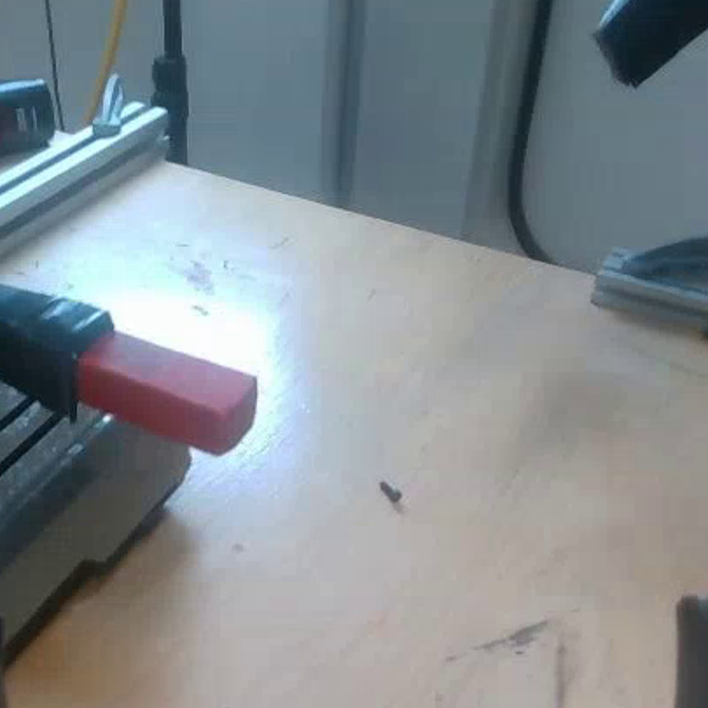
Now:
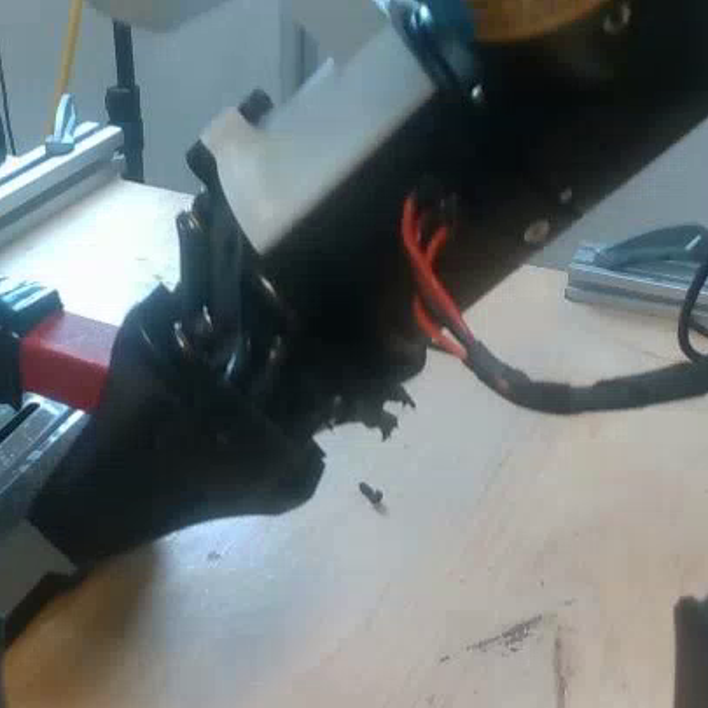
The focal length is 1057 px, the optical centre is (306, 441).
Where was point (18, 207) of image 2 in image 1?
[64, 189]
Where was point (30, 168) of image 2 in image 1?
[77, 149]
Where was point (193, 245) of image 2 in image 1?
moved
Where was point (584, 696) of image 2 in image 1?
[581, 702]
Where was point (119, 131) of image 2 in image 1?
[165, 113]
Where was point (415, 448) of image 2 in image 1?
[433, 451]
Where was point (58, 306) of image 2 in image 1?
[110, 326]
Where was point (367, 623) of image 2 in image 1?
[381, 621]
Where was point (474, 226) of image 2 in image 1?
moved
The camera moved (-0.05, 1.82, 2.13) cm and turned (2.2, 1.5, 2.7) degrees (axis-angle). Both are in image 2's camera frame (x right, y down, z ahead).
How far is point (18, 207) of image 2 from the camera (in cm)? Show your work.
Same point in image 1: (64, 189)
Lens distortion: small
Without the rotation = (64, 189) rotated by (-2.2, -1.5, -2.7) degrees = (26, 242)
Disparity in y = 242 − 207 = 35 px
Pixels from centre = 242 − 441 = -199 px
Depth = (focal length × move down − pixels from centre × move ahead) / disparity = (1057 × 1.82 − (-199) × 2.13) / 35 = (1923.74 − (-423.87)) / 35 = 2347.61 / 35 = 67.1 cm
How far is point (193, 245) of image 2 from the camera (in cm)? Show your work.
Same point in image 1: it moved, so can't triangulate
Depth ≈ 26.1 cm
